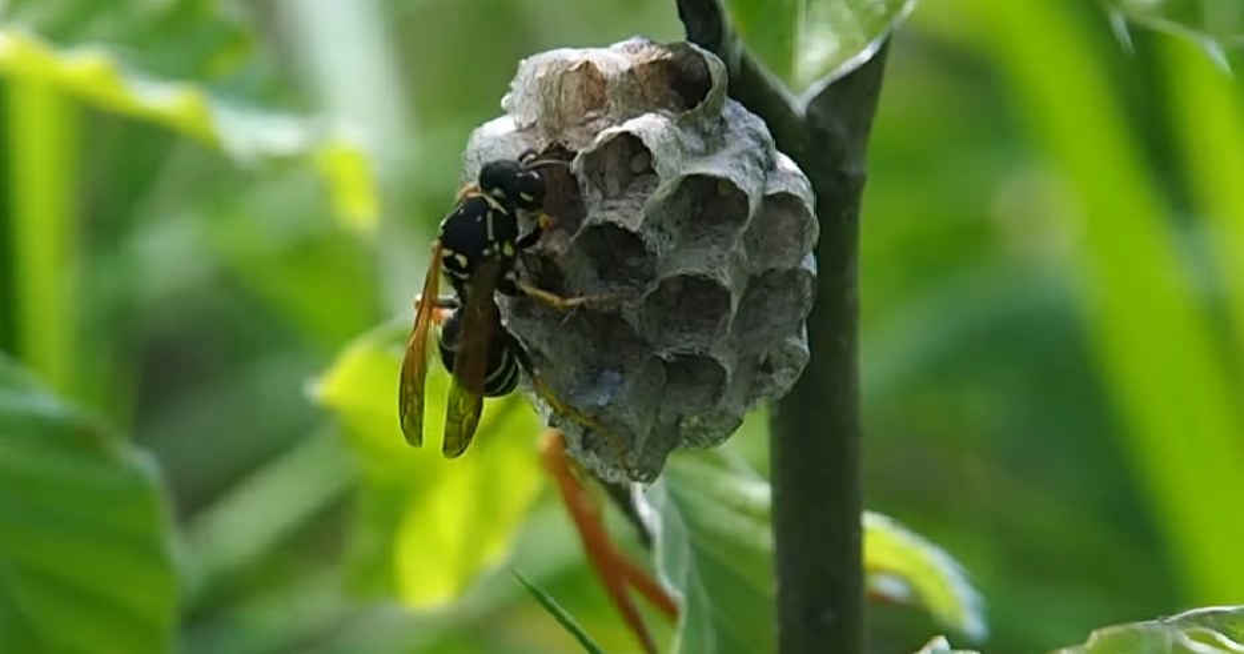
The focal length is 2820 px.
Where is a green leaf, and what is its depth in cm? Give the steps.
Pixel: (428, 488)
Endpoints: (366, 333), (470, 584)
Size in the image = sqrt((470 - 366)^2 + (584 - 333)^2) = 272 px
True size ≈ 1.7 cm
Distance from the camera = focal length * true size / size in the image = 2820 * 1.7 / 272 = 17.6 cm
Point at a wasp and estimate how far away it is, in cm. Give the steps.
Pixel: (473, 300)
Endpoints: (441, 449), (524, 153)
Size in the image = sqrt((524 - 441)^2 + (449 - 153)^2) = 307 px
True size ≈ 1.5 cm
Distance from the camera = focal length * true size / size in the image = 2820 * 1.5 / 307 = 13.8 cm
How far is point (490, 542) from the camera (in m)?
0.181
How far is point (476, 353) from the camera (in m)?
0.141
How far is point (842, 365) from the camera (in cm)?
13.4
